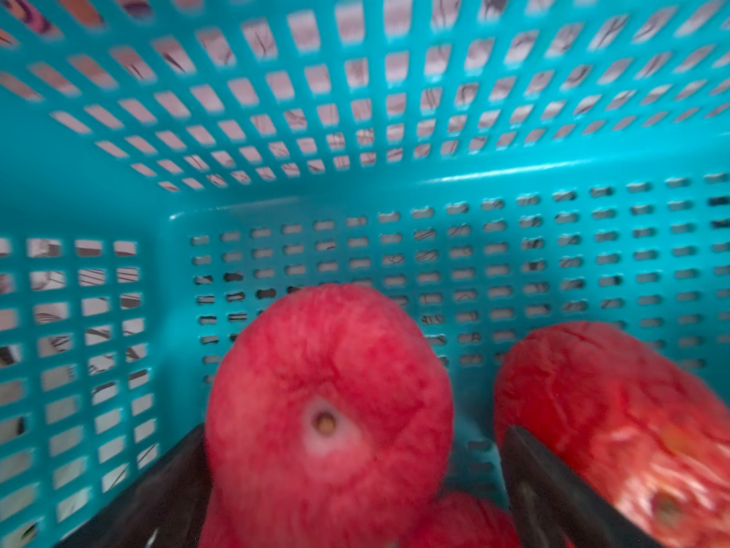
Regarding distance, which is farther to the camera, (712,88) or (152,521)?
(712,88)

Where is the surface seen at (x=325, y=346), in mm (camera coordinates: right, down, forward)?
(-10, 17, 76)

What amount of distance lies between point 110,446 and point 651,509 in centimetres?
17.3

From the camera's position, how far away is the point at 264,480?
74 millimetres

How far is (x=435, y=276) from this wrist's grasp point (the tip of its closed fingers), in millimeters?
72

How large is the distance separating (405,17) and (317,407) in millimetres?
87

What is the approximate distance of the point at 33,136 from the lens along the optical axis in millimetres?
87

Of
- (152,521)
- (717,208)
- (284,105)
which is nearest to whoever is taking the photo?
(152,521)

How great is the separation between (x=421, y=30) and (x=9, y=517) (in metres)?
0.173

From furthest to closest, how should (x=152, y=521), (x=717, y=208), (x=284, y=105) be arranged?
(x=717, y=208) → (x=284, y=105) → (x=152, y=521)

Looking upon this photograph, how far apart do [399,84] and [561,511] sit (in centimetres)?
10.6

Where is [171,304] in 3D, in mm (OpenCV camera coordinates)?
(-91, 14, 144)

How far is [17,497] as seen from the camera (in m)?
0.094

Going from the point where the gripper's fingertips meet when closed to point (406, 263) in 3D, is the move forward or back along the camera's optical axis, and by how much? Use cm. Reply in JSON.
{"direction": "forward", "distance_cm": 4.2}

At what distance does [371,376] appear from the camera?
0.075 meters

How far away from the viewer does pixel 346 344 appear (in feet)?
0.248

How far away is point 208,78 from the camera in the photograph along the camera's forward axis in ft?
0.253

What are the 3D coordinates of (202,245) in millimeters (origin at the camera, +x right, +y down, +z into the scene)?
(-77, -13, 144)

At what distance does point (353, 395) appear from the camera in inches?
2.95

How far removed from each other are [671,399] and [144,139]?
16.4cm

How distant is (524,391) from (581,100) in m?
0.094

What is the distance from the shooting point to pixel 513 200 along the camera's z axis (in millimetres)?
134

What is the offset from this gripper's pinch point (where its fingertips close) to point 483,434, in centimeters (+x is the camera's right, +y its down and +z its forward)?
(5.3, 1.7, 4.1)

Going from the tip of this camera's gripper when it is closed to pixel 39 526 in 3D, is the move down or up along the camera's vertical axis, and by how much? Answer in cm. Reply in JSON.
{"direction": "down", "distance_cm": 2.8}

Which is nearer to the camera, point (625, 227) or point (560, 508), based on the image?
point (560, 508)

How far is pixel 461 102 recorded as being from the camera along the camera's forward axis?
0.096m

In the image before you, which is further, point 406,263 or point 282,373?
point 406,263
